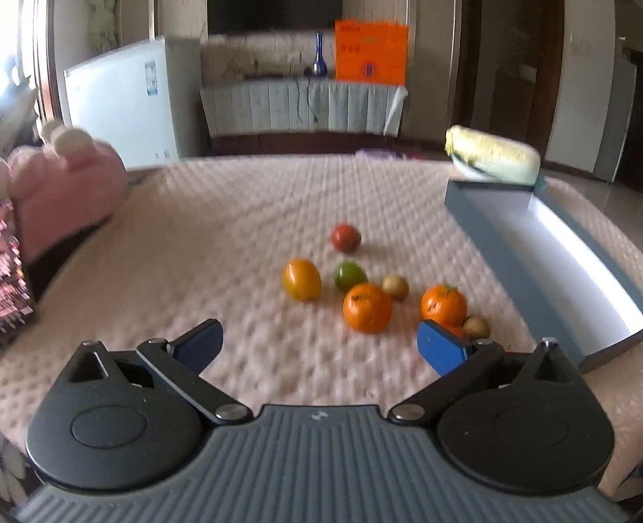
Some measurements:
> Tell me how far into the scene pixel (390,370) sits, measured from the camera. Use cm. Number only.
20.6
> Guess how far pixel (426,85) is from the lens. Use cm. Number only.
183.0
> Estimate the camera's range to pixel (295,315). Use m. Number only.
0.250
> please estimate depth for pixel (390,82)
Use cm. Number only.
152.3
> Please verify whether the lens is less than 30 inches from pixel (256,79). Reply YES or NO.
NO
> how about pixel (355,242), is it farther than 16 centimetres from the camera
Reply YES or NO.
YES
